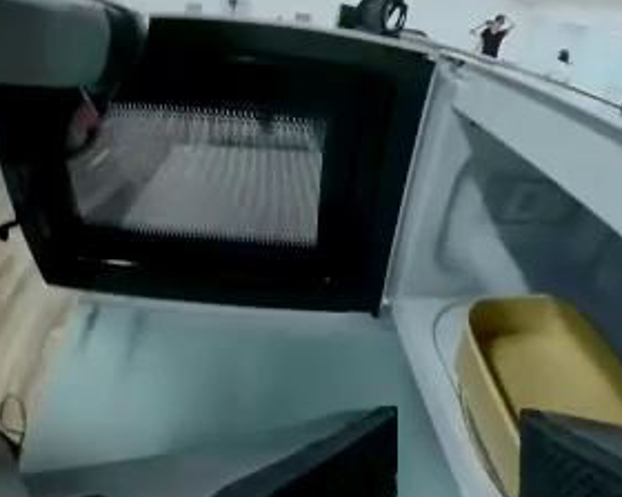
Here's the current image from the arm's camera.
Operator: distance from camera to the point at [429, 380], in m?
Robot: About 0.246 meters.
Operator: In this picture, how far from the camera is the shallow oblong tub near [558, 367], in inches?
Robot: About 8.6 inches.
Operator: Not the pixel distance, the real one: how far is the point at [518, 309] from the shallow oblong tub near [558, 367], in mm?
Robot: About 65 millimeters.
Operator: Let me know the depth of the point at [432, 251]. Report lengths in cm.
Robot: About 28.4 centimeters.
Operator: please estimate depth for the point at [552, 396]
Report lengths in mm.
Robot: About 202 millimeters.
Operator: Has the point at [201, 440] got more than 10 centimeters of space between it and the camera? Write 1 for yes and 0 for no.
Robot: 1
